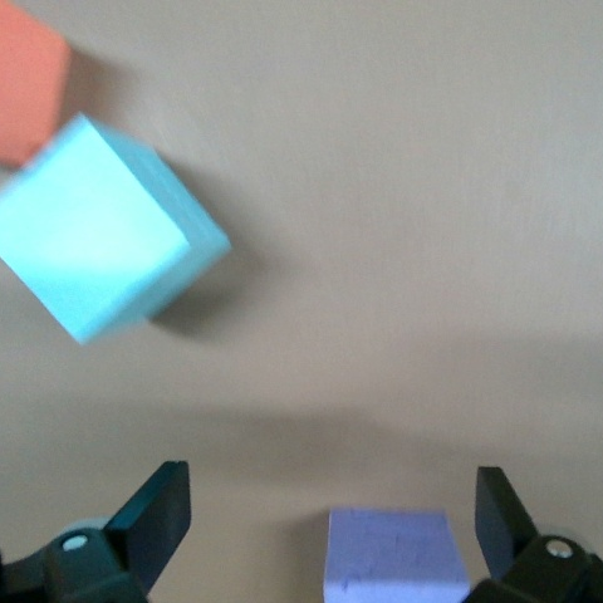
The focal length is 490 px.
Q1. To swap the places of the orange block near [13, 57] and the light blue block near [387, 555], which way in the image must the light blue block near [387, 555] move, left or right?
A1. Left

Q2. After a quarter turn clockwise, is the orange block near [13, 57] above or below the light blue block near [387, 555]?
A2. Above

